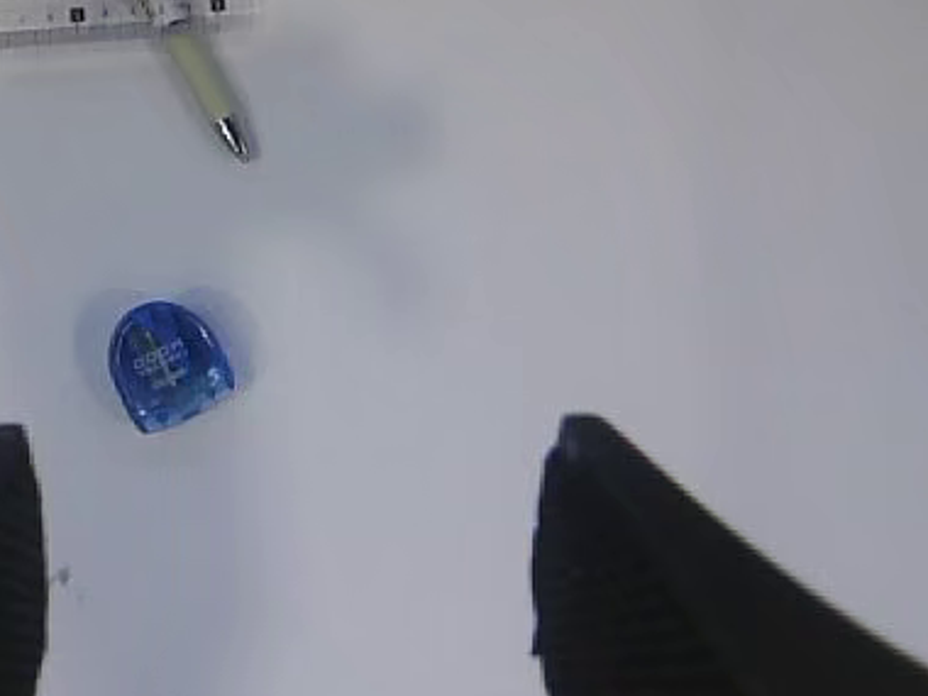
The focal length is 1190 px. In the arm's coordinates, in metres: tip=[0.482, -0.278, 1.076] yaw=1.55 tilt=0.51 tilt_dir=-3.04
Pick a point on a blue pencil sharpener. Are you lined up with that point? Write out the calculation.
Blue pencil sharpener: at (172, 372)
Where the gripper would land: (324, 342)
Offset right in the picture ≈ -0.049 m
Offset up in the picture ≈ -0.009 m
Picture right, in the arm's axes = (cos(yaw), sin(yaw)) = (cos(1.55), sin(1.55)) = (0.021, 1.000)
Picture up, in the arm's axes = (-sin(yaw), cos(yaw)) = (-1.000, 0.021)
Move = offset right · picture right + offset up · picture up = -0.049 · (0.021, 1.000) + (-0.009) · (-1.000, 0.021) = (0.008, -0.049) m
Target = tip + move = (0.482, -0.278) + (0.008, -0.049) = (0.490, -0.327) m
Distance to move = √(0.008² + (-0.049)²) = 0.050 m
Lined up (within 0.02 m)? 0.050 ≥ 0.02, so no
